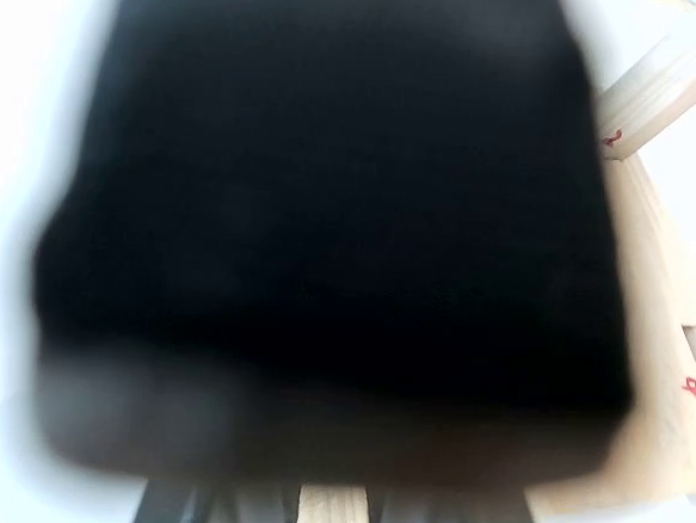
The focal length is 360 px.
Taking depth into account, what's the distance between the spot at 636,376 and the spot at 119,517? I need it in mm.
151
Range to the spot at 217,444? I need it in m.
0.070
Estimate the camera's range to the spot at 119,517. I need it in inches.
3.0
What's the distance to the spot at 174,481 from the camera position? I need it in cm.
6.9
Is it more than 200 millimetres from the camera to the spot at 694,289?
no
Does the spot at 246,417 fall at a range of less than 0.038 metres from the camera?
no
